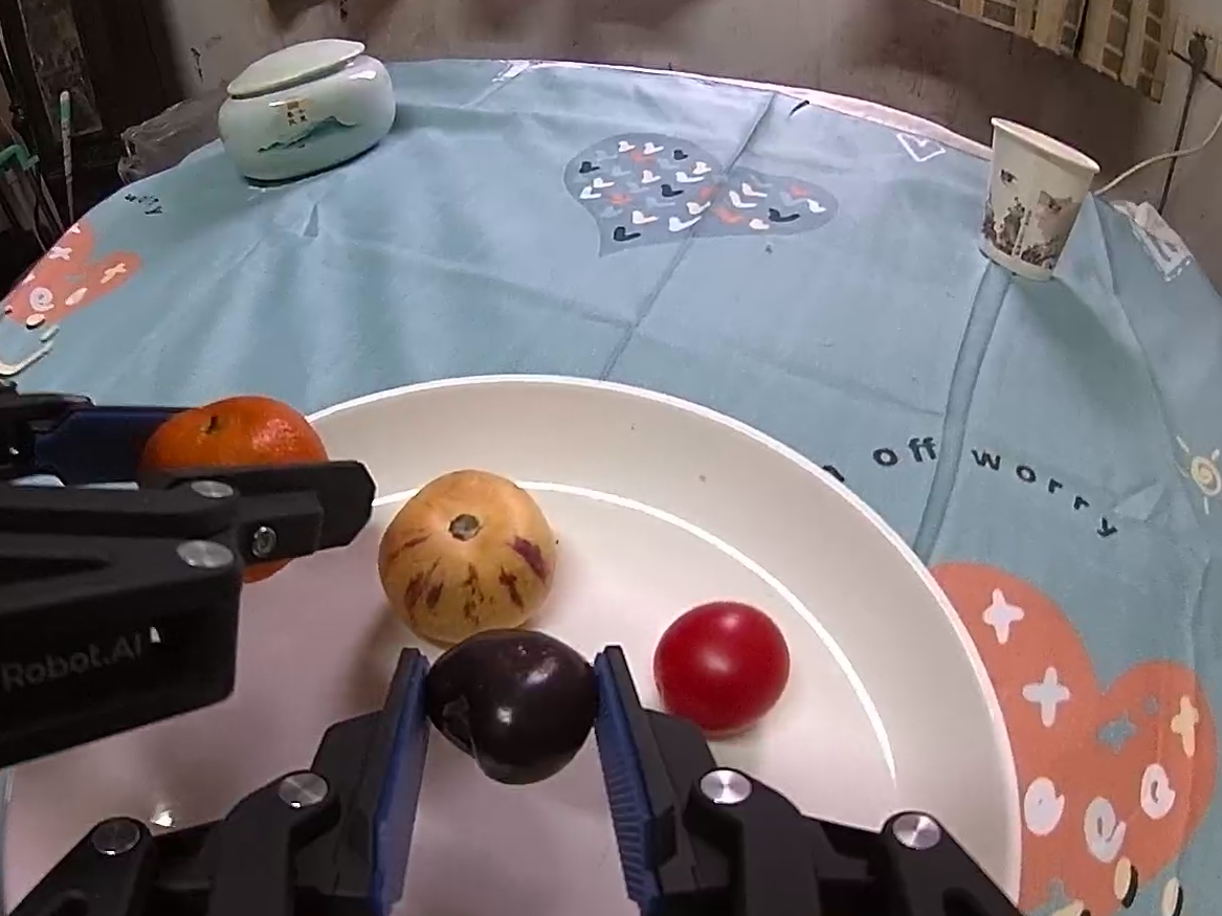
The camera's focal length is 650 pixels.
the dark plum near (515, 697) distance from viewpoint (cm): 10.3
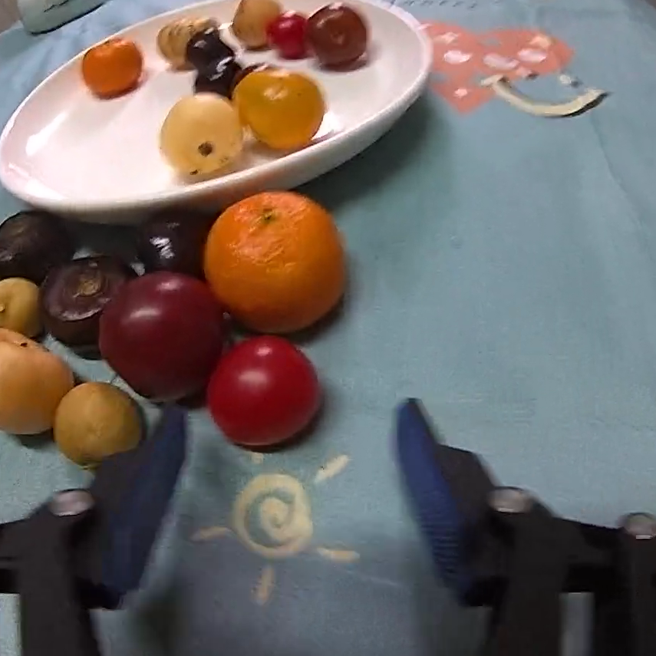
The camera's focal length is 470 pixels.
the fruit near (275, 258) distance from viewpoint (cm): 13.9
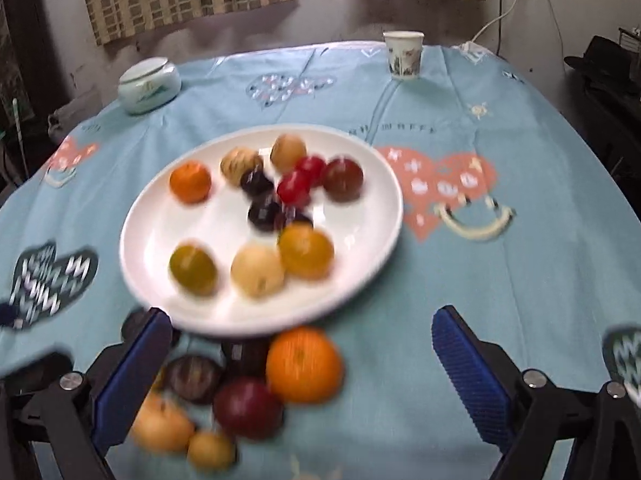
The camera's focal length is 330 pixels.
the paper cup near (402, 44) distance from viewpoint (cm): 48.8
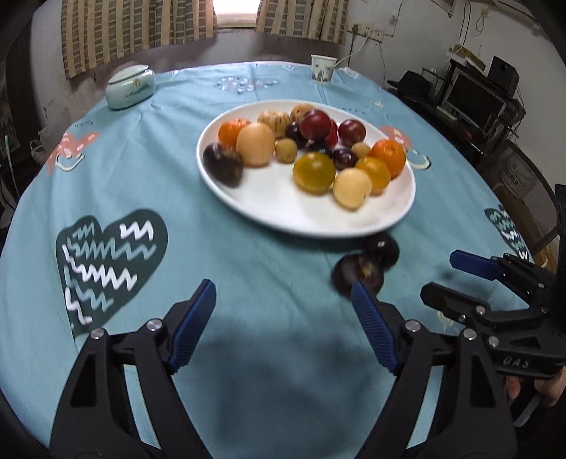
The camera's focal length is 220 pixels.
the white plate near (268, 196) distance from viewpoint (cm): 21.2
